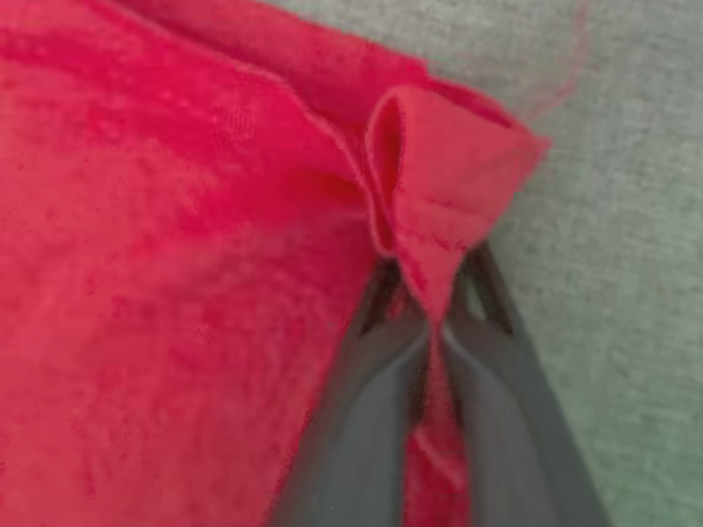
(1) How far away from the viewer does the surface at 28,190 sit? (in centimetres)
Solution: 12.2 centimetres
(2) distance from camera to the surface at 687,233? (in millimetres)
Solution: 114 millimetres
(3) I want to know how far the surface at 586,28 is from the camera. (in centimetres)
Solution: 11.7 centimetres
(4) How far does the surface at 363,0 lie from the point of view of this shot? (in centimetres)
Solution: 12.1 centimetres
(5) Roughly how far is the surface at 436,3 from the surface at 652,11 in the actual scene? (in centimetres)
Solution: 4.1 centimetres
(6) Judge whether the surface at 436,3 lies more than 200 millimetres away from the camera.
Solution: no
